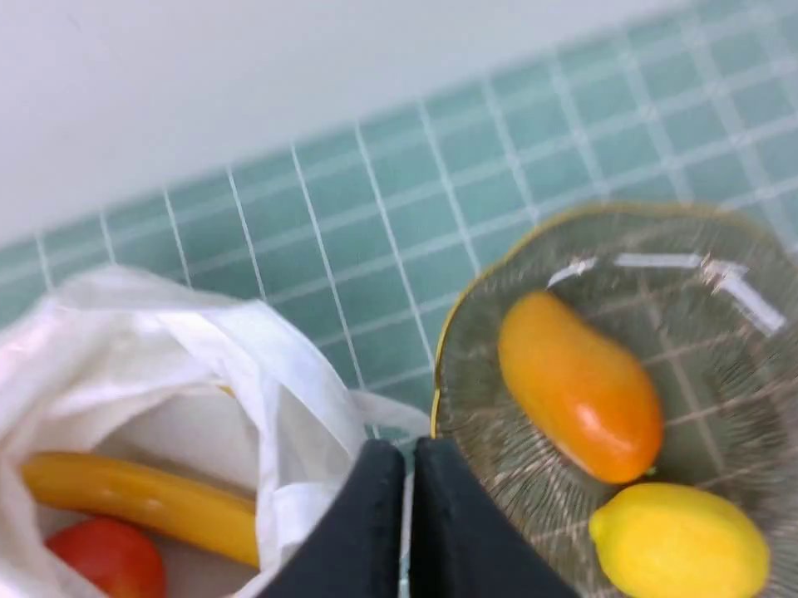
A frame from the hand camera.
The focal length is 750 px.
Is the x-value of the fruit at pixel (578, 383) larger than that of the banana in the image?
Yes.
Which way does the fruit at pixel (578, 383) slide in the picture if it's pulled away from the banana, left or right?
Right.
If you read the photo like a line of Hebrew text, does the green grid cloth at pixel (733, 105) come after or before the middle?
Before.
